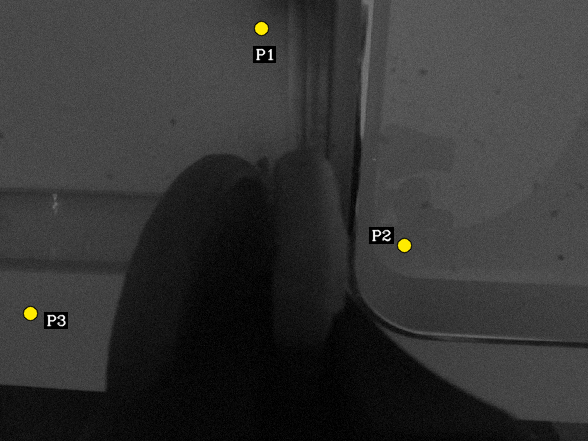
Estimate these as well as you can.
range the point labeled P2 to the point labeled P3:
161 mm
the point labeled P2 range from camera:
174 mm
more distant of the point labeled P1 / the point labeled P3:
The point labeled P3
